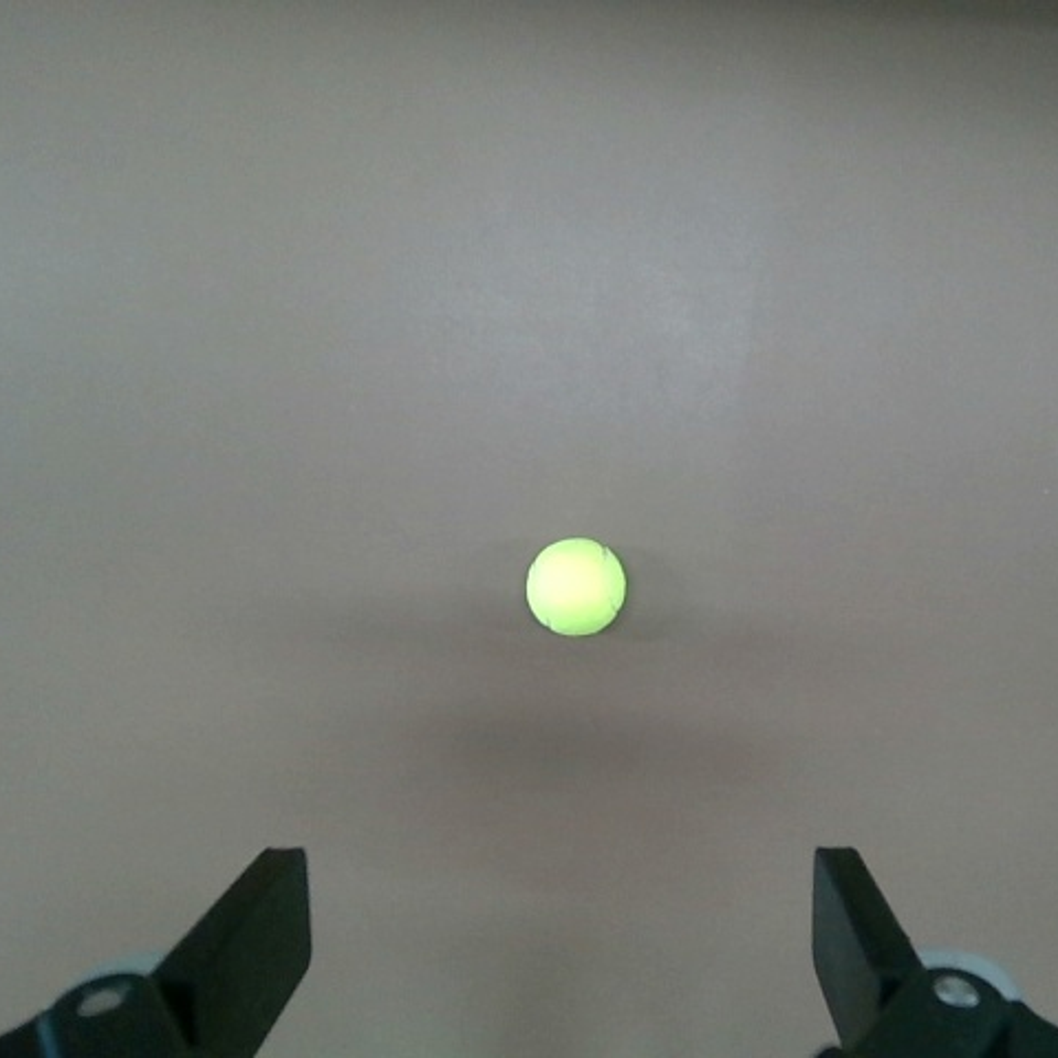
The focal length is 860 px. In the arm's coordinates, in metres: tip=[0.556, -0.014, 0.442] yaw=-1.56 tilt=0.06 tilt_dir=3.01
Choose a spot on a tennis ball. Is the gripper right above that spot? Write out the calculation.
Tennis ball: pixel (574, 578)
Spot straight below the gripper: (608, 537)
Error right in the image ≈ -0.021 m
Error up in the image ≈ -0.019 m
Image right, in the arm's axes = (cos(yaw), sin(yaw)) = (cos(-1.56), sin(-1.56)) = (0.011, -1.000)
Image up, in the arm's axes = (-sin(yaw), cos(yaw)) = (1.000, 0.011)
Move = error right * image right + error up * image up = -0.021 * (0.011, -1.000) + (-0.019) * (1.000, 0.011) = (-0.019, 0.021) m
New position = tip + move = (0.556, -0.014) + (-0.019, 0.021) = (0.537, 0.007) m
Length of the move = sqrt((-0.019)^2 + 0.021^2) = 0.028 m
Lined up (within 0.02 m)? 0.028 >= 0.02, so no
